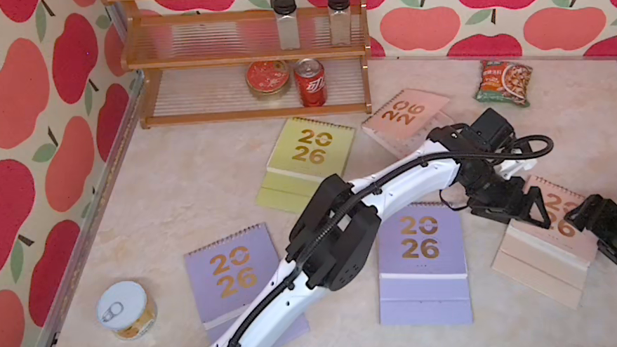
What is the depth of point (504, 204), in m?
0.845
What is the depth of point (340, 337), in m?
0.834
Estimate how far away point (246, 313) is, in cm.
66.2
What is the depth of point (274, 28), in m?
0.991
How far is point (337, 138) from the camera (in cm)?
107.9
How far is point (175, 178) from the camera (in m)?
1.023
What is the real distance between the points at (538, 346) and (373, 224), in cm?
41.5
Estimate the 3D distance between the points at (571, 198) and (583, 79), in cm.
34.9
